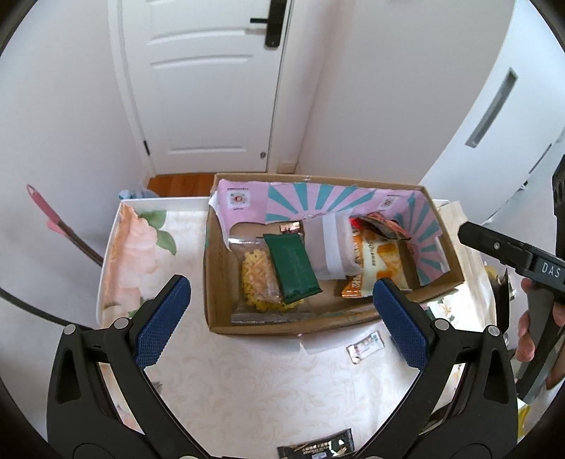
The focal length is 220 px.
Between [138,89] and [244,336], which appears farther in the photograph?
[138,89]

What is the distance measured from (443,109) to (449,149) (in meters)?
0.08

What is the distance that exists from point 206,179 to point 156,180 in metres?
0.35

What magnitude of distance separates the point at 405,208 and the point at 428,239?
0.07 m

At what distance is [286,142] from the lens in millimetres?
1236

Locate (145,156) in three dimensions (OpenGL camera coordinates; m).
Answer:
(-0.833, 0.369, -1.098)

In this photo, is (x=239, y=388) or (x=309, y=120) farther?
(x=309, y=120)

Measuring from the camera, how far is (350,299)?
28.1 cm

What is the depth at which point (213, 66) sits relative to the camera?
77.0 cm

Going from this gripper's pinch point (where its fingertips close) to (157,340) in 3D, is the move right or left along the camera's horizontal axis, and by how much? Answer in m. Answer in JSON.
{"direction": "left", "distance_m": 0.050}

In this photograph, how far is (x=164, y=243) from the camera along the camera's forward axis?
295 mm

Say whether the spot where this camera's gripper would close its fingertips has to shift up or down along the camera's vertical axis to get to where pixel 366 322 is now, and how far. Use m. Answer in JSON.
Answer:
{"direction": "down", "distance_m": 0.069}

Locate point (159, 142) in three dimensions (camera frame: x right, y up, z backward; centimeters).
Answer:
(-70.9, 43.2, -105.5)

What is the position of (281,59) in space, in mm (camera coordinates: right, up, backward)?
(-6, 710, -795)

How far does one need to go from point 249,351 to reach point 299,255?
5.61 inches

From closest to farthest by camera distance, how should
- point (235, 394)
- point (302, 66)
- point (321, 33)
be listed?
point (235, 394), point (321, 33), point (302, 66)

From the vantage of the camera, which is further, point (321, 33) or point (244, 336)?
point (321, 33)

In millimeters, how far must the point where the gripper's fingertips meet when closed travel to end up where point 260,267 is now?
139

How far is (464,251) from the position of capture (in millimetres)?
337

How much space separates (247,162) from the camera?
52.04 inches

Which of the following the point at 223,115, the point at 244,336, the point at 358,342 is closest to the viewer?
the point at 244,336

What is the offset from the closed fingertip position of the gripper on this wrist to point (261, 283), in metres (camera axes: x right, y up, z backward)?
(-0.025, -0.044, -0.122)

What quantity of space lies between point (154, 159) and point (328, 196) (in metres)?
1.26

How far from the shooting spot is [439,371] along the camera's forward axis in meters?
0.04

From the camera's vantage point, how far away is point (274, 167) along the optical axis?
4.517 feet

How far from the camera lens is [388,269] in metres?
0.27

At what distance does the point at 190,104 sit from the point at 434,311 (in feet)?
3.94
